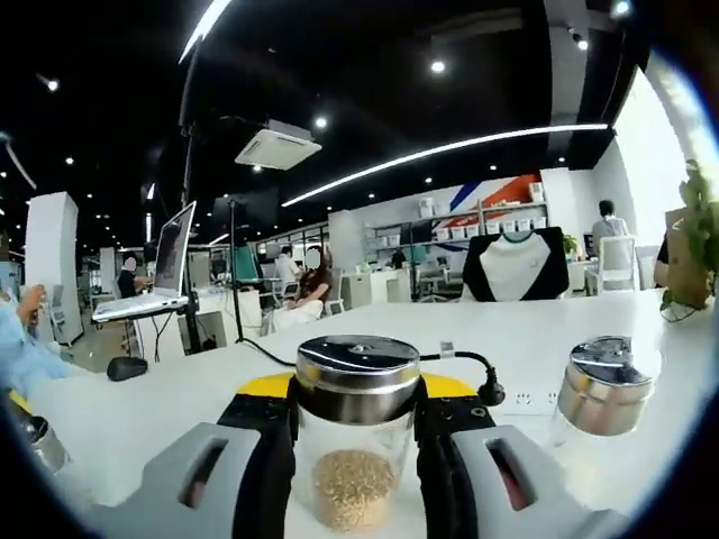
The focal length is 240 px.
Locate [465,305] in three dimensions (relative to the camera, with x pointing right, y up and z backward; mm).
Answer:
(359, -124, -724)

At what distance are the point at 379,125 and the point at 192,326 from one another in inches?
134.41

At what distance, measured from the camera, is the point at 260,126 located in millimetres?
2307

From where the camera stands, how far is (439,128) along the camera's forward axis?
119.90 inches

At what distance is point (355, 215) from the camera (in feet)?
18.157

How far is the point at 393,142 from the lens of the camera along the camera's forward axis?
3498 mm

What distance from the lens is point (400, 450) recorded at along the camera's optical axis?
0.088 metres

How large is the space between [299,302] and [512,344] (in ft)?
6.500

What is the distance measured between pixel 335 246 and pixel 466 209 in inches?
121.33

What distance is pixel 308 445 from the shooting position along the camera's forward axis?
0.088 m

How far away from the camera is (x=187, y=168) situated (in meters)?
0.565

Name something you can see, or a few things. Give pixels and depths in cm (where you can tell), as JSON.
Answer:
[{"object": "upright bottle", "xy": [358, 444], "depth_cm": 8.1}, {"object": "table", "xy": [146, 393]}]

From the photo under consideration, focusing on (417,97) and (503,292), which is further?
(417,97)

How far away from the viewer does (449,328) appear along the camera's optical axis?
51.3cm

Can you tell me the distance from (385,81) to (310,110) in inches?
40.80

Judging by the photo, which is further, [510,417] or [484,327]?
[484,327]

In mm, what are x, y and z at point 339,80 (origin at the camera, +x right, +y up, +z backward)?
(-195, 2098, -2019)

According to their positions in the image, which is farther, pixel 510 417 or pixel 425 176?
pixel 425 176
